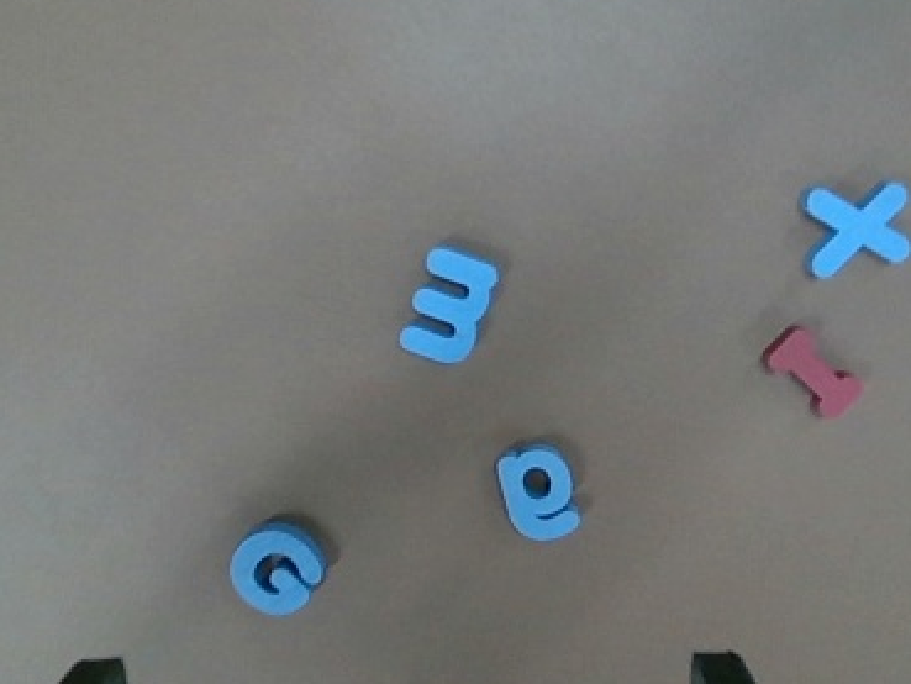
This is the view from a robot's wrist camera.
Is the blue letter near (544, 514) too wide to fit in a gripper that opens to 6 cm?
no

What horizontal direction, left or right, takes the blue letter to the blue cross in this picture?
right

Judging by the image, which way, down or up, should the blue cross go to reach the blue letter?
down

